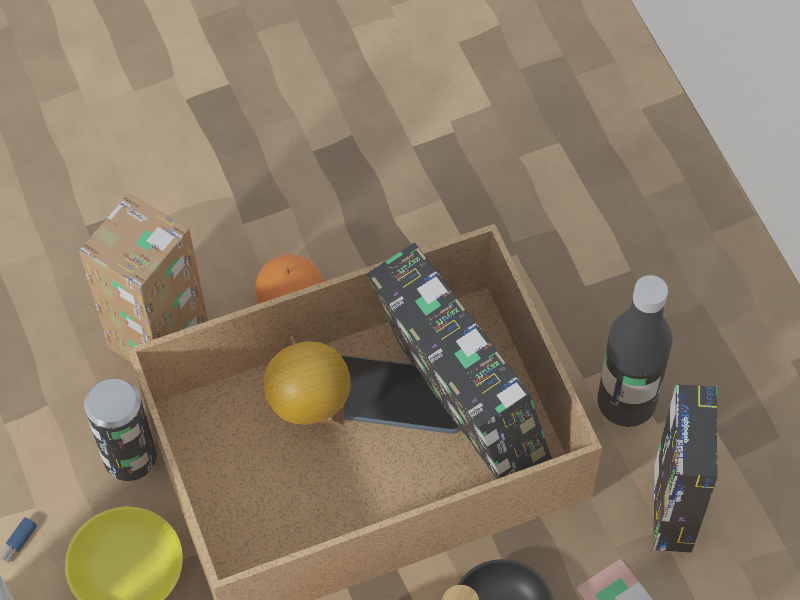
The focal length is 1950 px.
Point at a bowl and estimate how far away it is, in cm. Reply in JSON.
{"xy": [124, 556], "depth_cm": 188.4}
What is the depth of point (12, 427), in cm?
195.5
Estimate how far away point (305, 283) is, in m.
1.963
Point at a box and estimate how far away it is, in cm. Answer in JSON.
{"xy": [685, 468], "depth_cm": 172.8}
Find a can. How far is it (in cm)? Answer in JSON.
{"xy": [120, 428], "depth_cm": 181.6}
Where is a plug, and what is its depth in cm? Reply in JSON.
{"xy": [17, 539], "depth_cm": 188.3}
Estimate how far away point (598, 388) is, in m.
1.971
